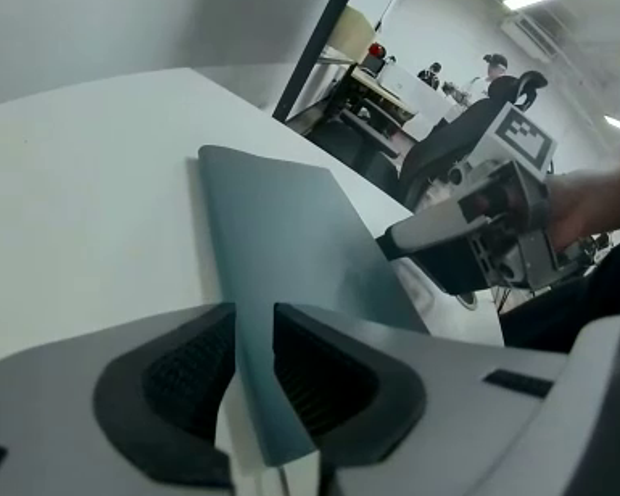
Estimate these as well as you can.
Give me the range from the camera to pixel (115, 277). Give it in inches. 4.3 inches
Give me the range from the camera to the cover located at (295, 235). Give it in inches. 7.4 inches
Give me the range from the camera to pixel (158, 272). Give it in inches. 5.0 inches
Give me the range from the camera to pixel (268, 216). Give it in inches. 7.3 inches
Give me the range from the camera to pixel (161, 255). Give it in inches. 5.2 inches
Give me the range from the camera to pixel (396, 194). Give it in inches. 36.7 inches
